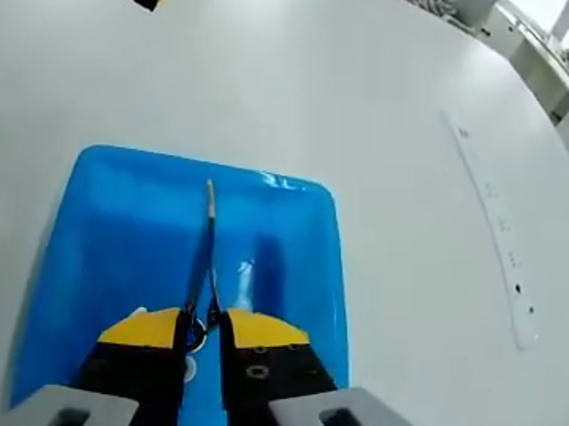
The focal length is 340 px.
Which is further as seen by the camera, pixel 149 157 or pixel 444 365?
pixel 444 365

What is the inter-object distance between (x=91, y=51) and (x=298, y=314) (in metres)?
0.261

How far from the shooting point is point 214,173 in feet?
0.493

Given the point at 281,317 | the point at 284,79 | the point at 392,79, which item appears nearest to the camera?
the point at 281,317

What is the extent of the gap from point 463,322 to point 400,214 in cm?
10.5

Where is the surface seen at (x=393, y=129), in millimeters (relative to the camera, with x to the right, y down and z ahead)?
(113, -79, 319)

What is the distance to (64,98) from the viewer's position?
194 mm

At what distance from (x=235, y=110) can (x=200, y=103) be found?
28 mm

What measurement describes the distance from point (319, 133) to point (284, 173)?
0.193 feet

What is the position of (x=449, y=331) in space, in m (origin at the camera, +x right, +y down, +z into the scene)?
(0.128, 0.092, 0.222)

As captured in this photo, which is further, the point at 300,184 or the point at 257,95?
the point at 257,95

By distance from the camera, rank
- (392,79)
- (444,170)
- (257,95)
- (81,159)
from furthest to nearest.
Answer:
1. (392,79)
2. (444,170)
3. (257,95)
4. (81,159)

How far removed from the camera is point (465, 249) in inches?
10.67

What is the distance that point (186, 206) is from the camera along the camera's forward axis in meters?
0.166

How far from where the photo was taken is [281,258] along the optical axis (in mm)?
189

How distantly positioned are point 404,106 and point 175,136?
0.262m

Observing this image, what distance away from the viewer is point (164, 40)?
0.870 feet

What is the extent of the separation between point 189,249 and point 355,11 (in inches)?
19.14

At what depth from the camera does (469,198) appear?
31.3 centimetres

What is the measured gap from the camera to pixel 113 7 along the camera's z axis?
269 millimetres

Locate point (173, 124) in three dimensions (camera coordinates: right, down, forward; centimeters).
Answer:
(-7.7, -6.2, 22.0)

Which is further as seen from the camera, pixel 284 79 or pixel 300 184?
pixel 284 79

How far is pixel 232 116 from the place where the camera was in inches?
9.65
